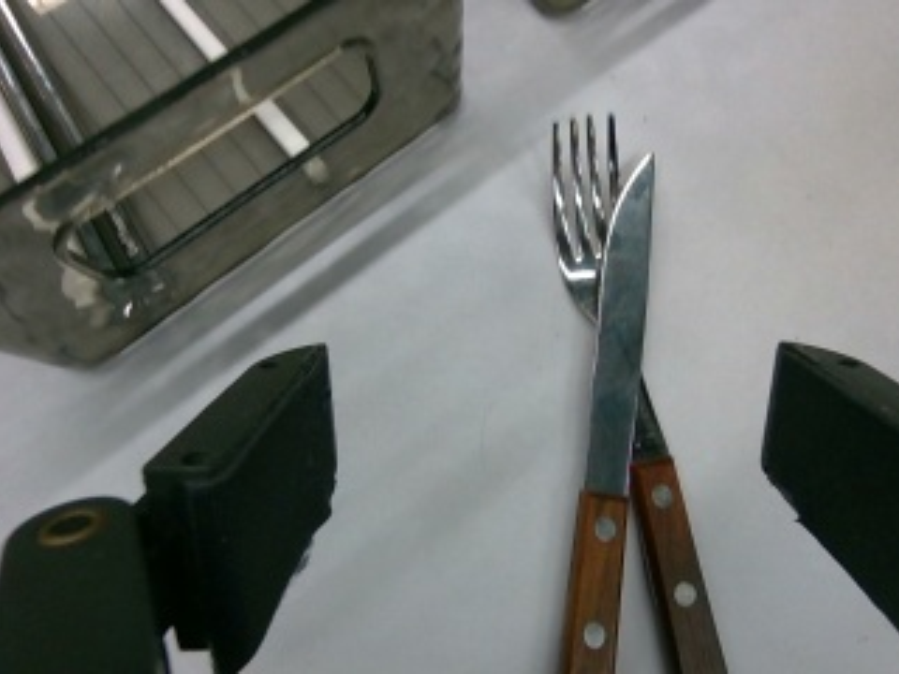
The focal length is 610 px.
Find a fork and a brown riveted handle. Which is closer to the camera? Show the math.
Fork: at (582, 206), depth: about 19.8 cm
Brown riveted handle: at (670, 551), depth: about 16.8 cm
Compare the depths: 16.8 < 19.8
Answer: brown riveted handle
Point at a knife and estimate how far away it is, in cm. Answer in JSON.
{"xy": [599, 529], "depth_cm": 16.8}
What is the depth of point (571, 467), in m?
0.181
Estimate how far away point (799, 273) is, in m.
0.198
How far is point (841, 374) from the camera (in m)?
0.086
